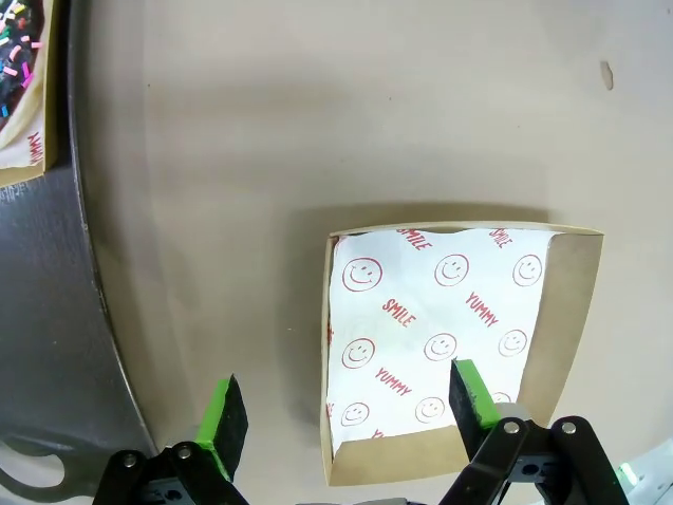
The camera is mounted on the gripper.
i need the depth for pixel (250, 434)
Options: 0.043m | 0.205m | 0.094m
0.205m
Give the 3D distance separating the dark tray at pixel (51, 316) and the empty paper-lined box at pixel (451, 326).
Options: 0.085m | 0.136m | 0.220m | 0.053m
0.220m
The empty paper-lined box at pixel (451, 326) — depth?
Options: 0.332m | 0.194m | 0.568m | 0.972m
0.194m
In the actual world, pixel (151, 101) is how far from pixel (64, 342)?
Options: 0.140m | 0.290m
0.140m
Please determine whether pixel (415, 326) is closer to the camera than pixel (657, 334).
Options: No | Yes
Yes
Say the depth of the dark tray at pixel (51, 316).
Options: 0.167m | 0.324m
0.167m
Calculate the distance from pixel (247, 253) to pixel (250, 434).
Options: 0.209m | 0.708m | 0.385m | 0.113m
0.113m
